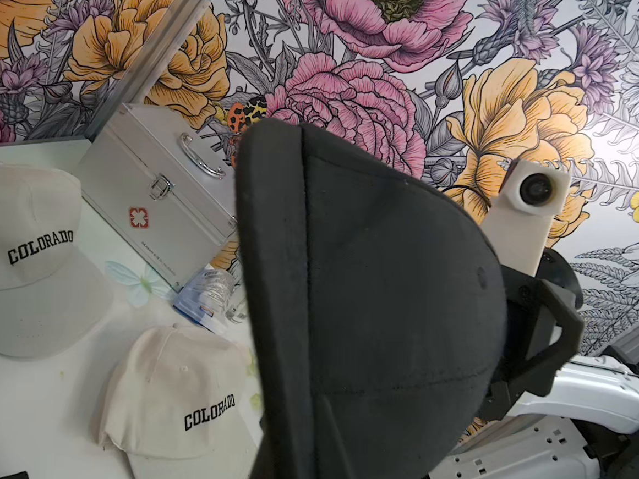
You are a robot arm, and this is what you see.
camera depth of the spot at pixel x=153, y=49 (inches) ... 26.7
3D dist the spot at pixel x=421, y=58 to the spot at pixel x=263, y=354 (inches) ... 27.6
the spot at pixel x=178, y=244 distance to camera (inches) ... 23.4
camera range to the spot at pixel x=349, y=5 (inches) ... 25.4
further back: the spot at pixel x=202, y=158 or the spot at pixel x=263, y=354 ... spot at pixel x=202, y=158
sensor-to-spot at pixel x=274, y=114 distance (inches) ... 28.1
